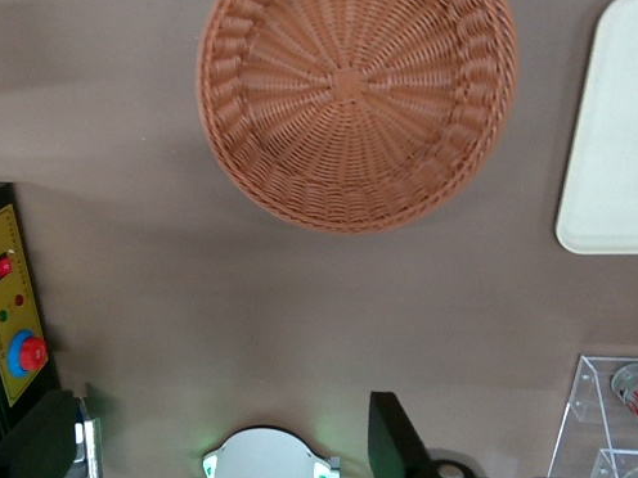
Input: What do the fingertips have to move, sideways, up/down and forward/back, to reach the basket at (358,75)?
(A) right by 4.3 in, down by 6.3 in, forward by 14.5 in
(B) left by 4.3 in, down by 6.3 in, forward by 14.5 in
(C) left by 4.3 in, up by 6.3 in, forward by 14.5 in
(D) right by 4.3 in, up by 6.3 in, forward by 14.5 in
Output: D
